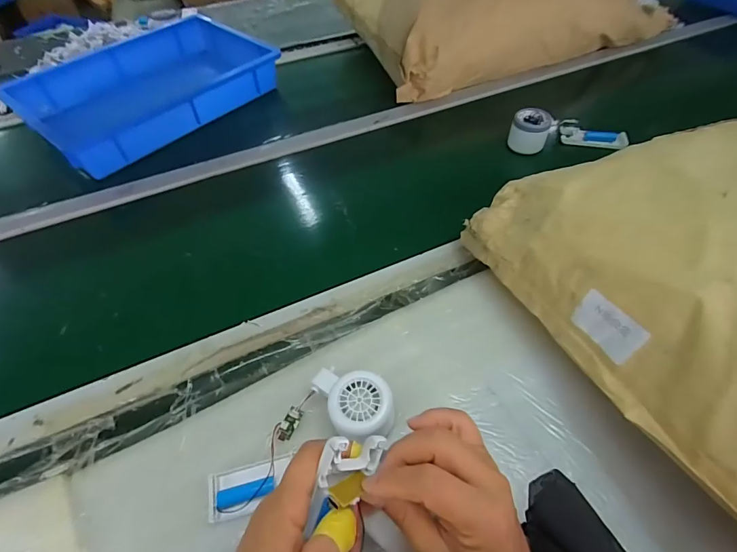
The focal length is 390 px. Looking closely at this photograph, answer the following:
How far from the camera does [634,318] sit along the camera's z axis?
0.33 m

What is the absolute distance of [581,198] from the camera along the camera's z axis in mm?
387

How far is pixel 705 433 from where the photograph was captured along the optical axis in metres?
0.28

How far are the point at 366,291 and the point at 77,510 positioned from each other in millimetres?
341

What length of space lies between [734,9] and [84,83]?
4.922 feet

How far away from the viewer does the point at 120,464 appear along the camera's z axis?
362 mm

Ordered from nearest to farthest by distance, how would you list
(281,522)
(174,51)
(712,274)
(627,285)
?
(281,522) → (712,274) → (627,285) → (174,51)

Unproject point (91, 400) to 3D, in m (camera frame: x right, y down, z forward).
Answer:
(-0.285, 0.128, 0.400)

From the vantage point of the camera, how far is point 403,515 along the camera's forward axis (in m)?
0.24

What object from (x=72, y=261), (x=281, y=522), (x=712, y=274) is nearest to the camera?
(x=281, y=522)

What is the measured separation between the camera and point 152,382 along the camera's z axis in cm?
41.4

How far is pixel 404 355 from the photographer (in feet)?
1.35

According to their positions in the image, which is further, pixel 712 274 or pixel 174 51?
pixel 174 51

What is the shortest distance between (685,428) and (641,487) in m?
0.08

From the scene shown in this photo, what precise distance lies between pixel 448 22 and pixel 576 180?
1.407 feet

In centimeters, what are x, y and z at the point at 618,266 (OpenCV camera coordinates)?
(21.5, -0.8, 33.4)

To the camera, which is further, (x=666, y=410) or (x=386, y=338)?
(x=386, y=338)

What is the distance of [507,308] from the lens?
44.5cm

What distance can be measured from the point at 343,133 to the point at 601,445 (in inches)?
23.47

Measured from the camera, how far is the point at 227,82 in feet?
2.36

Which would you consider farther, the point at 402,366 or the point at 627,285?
the point at 402,366

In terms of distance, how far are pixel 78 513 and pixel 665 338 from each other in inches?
20.09

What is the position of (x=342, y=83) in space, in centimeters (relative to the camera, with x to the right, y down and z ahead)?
(-5.8, -42.7, 86.3)
